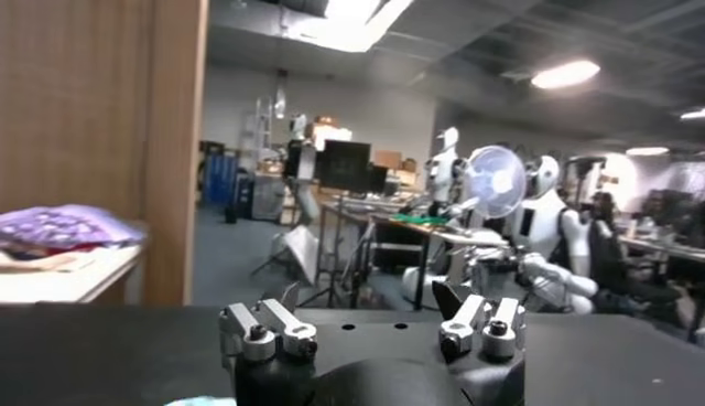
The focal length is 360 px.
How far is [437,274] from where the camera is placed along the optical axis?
302.7 centimetres

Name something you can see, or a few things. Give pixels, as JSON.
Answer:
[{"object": "T-shirt", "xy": [194, 401]}]

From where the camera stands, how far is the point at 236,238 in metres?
4.55

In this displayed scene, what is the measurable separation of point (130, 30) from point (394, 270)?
11.163ft

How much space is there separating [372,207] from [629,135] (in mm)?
5828

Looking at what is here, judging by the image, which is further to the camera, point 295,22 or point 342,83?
point 342,83

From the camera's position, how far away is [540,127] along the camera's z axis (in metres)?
6.48

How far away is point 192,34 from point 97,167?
0.53m

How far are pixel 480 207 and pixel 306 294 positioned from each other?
65.45 inches

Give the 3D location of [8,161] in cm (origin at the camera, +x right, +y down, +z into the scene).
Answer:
(-102.8, -12.7, 106.8)

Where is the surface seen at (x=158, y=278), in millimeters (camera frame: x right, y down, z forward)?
(-568, 214, 1045)

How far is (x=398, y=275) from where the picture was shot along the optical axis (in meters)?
3.84

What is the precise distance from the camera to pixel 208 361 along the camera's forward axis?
1.479 ft

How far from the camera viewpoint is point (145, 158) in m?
1.14

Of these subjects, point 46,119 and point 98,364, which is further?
point 46,119

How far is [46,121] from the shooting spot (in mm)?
1071

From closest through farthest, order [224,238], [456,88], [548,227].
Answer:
1. [548,227]
2. [224,238]
3. [456,88]

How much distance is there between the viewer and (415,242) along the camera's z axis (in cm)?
414.5
